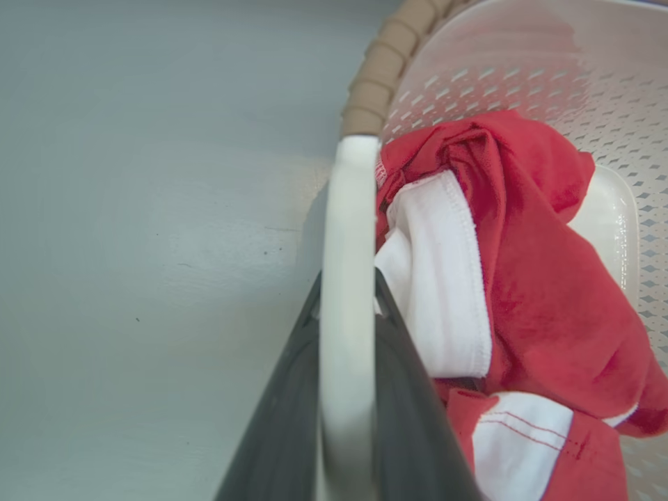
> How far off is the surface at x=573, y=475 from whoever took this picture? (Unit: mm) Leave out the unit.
116
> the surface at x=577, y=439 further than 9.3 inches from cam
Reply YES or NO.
NO
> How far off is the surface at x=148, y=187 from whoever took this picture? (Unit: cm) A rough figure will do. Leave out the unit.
22
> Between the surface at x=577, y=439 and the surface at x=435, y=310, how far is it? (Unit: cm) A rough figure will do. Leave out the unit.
7
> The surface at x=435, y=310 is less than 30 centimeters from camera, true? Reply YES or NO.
YES
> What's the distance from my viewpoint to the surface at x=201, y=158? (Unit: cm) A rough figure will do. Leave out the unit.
23
